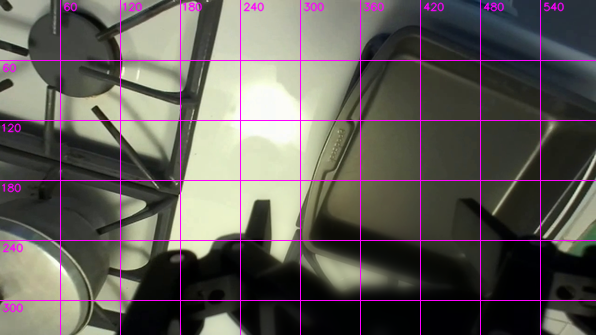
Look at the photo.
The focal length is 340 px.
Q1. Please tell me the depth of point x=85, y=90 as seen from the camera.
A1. Somewhere near 0.350 metres.

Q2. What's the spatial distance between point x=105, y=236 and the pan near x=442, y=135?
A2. About 0.430 metres apart.

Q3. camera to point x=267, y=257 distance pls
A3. Approximately 0.108 metres.

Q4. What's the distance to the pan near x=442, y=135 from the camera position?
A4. Around 0.374 metres.

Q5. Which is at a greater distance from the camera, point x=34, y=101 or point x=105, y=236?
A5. Point x=105, y=236 is farther.

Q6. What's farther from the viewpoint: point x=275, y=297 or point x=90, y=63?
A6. Farther: point x=90, y=63

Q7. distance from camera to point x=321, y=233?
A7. Its depth is about 0.375 metres.

